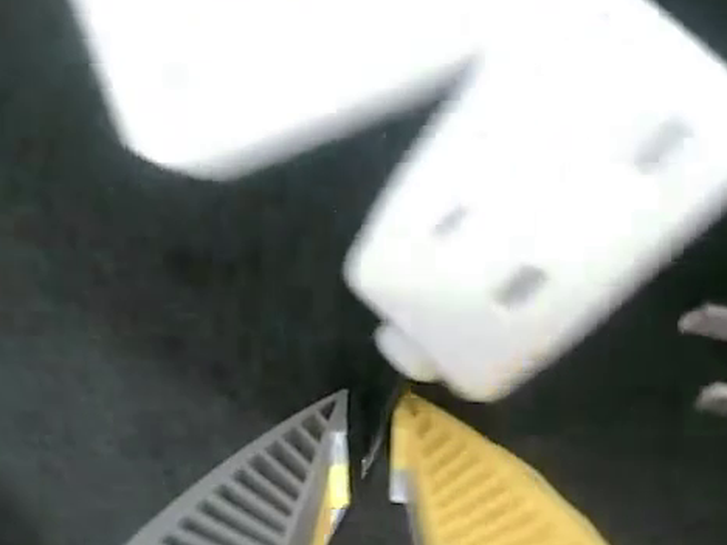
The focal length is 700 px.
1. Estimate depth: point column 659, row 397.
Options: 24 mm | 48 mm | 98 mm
98 mm
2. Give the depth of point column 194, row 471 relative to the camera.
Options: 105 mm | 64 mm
105 mm
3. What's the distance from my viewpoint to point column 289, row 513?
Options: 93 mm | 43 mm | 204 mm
93 mm
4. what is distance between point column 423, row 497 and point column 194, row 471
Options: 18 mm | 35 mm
35 mm
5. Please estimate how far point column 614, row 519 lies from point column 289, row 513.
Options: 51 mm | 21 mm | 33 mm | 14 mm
51 mm
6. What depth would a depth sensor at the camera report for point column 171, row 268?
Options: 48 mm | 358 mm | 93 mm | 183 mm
93 mm
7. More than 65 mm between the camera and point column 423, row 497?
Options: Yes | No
Yes
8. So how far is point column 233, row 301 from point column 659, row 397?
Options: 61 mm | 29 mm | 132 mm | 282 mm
61 mm
